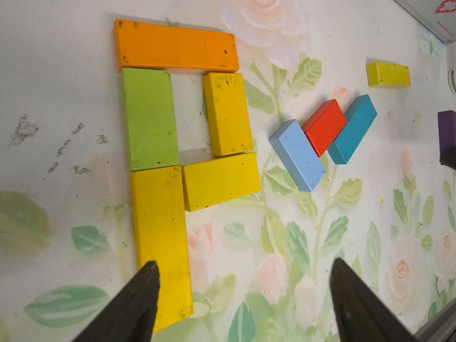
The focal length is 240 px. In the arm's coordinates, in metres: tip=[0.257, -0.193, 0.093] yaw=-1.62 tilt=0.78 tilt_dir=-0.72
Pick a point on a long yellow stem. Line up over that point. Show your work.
Long yellow stem: pixel (161, 239)
Spot straight below the gripper: (188, 233)
Error right in the image ≈ -0.017 m
Error up in the image ≈ -0.001 m
Image right, in the arm's axes = (cos(yaw), sin(yaw)) = (cos(-1.62), sin(-1.62)) = (-0.049, -0.999)
Image up, in the arm's axes = (-sin(yaw), cos(yaw)) = (0.999, -0.049)
Move = error right · image right + error up · image up = -0.017 · (-0.049, -0.999) + (-0.001) · (0.999, -0.049) = (0.000, 0.017) m
Target = tip + move = (0.257, -0.193) + (0.000, 0.017) = (0.257, -0.176) m
Distance to move = √(0.000² + 0.017²) = 0.017 m
Lined up before the move (within 0.02 m)? 0.017 < 0.02, so yes
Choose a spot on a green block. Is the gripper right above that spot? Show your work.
Green block: pixel (148, 119)
Spot straight below the gripper: (188, 233)
Error right in the image ≈ -0.026 m
Error up in the image ≈ 0.069 m
Image right, in the arm's axes = (cos(yaw), sin(yaw)) = (cos(-1.62), sin(-1.62)) = (-0.049, -0.999)
Image up, in the arm's axes = (-sin(yaw), cos(yaw)) = (0.999, -0.049)
Move = error right · image right + error up · image up = -0.026 · (-0.049, -0.999) + 0.069 · (0.999, -0.049) = (0.070, 0.023) m
Target = tip + move = (0.257, -0.193) + (0.070, 0.023) = (0.327, -0.170) m
Distance to move = √(0.070² + 0.023²) = 0.074 m
Lined up (within 0.02 m)? 0.074 ≥ 0.02, so no
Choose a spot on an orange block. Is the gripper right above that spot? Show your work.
Orange block: pixel (175, 45)
Spot straight below the gripper: (188, 233)
Error right in the image ≈ -0.011 m
Error up in the image ≈ 0.120 m
Image right, in the arm's axes = (cos(yaw), sin(yaw)) = (cos(-1.62), sin(-1.62)) = (-0.049, -0.999)
Image up, in the arm's axes = (-sin(yaw), cos(yaw)) = (0.999, -0.049)
Move = error right · image right + error up · image up = -0.011 · (-0.049, -0.999) + 0.120 · (0.999, -0.049) = (0.120, 0.005) m
Target = tip + move = (0.257, -0.193) + (0.120, 0.005) = (0.377, -0.188) m
Distance to move = √(0.120² + 0.005²) = 0.120 m
Lined up (within 0.02 m)? 0.120 ≥ 0.02, so no
